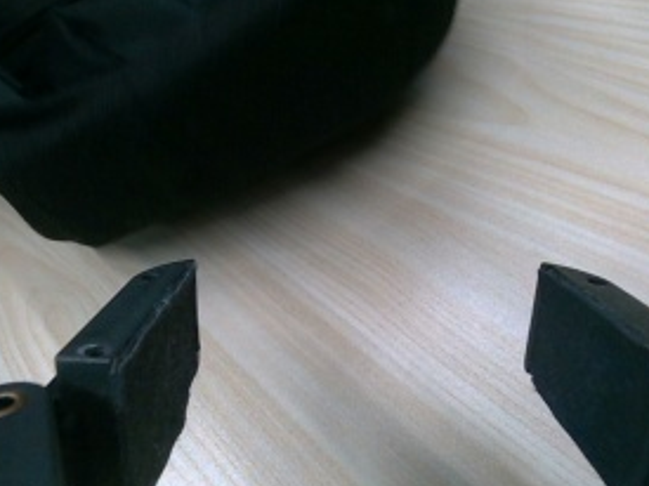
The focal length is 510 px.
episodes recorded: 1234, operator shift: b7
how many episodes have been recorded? 1234 episodes have been recorded.
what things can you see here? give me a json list ["black fabric item", "wood-grain surface", "gripper fingers"]
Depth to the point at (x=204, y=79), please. ~14.8 cm
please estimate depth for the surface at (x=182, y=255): ~19.4 cm
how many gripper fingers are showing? two fingers
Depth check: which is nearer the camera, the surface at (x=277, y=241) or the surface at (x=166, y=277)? The surface at (x=166, y=277)
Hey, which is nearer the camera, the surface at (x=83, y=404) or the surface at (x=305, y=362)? The surface at (x=83, y=404)
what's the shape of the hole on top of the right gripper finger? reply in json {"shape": "round"}
